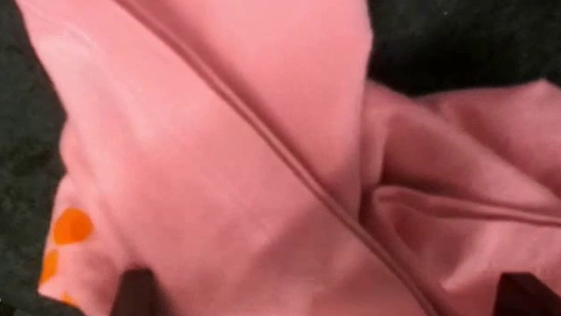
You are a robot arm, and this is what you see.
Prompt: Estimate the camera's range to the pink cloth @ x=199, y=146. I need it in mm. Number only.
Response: 167

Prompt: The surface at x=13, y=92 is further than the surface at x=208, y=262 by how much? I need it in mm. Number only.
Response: 30

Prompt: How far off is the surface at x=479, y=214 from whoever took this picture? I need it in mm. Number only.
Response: 183

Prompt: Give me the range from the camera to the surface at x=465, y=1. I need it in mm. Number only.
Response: 191

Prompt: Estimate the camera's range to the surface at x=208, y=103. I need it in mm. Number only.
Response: 165

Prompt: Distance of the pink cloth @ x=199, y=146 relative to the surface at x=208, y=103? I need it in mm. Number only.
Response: 11

